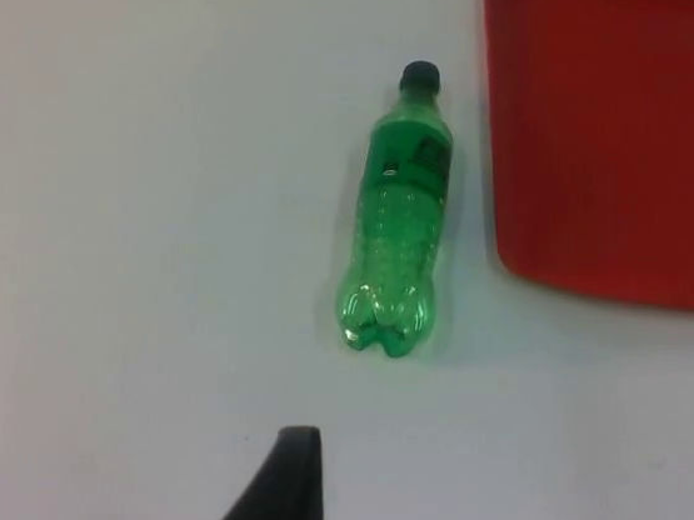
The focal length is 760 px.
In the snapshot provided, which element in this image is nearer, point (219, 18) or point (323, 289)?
point (323, 289)

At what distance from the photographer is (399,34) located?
2.195 ft

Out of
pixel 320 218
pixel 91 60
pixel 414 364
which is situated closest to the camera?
pixel 414 364

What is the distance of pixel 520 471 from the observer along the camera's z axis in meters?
0.44

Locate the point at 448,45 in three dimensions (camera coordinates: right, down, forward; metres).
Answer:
(0.087, -0.183, 0.661)

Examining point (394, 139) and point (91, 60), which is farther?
point (91, 60)

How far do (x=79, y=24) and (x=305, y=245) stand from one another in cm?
31.3

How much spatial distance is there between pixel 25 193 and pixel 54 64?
14.0 cm

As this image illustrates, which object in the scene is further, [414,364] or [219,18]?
[219,18]

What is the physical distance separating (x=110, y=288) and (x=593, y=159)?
0.36 meters

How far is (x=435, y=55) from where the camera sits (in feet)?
2.14

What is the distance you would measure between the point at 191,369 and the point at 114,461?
70 mm

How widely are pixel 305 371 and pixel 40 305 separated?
0.594ft

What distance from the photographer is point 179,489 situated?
17.11 inches

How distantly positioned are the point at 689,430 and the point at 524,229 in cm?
16.7

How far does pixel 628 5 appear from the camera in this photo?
27.27 inches

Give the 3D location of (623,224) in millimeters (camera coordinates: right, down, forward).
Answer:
(195, -25, 546)

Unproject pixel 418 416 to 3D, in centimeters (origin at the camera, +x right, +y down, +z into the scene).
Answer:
(4.3, 9.5, 46.2)

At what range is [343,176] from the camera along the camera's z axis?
1.880ft

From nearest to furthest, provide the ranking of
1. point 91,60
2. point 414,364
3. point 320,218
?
point 414,364, point 320,218, point 91,60

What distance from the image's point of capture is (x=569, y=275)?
51.2cm

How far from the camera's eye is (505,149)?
0.58 m

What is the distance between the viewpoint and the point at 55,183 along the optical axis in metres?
0.57
